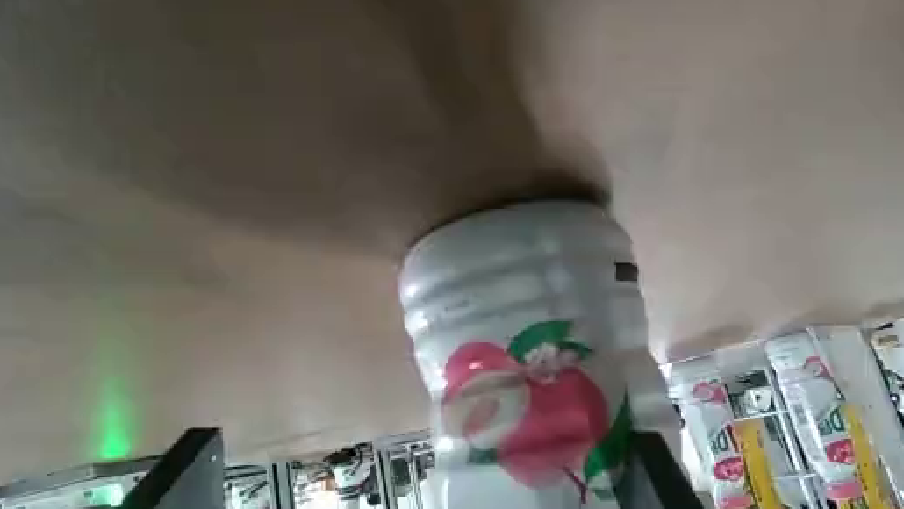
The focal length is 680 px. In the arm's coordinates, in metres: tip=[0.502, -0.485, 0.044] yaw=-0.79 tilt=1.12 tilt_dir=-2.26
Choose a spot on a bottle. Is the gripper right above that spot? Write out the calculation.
Bottle: pixel (532, 402)
Spot straight below the gripper: (389, 234)
Error right in the picture ≈ 0.025 m
Error up in the picture ≈ 0.006 m (measured in the arm's xy plane; from this camera angle, the point appears below the landing spot)
Picture right, in the arm's axes = (cos(yaw), sin(yaw)) = (cos(-0.79), sin(-0.79)) = (0.704, -0.710)
Picture up, in the arm's axes = (-sin(yaw), cos(yaw)) = (0.710, 0.704)
Move = error right * picture right + error up * picture up = 0.025 * (0.704, -0.710) + 0.006 * (0.710, 0.704) = (0.022, -0.014) m
Goal = tip + move = (0.502, -0.485) + (0.022, -0.014) = (0.524, -0.499) m
Length of the move = sqrt(0.022^2 + (-0.014)^2) = 0.026 m
Lined up (within 0.02 m)? 0.026 >= 0.02, so no
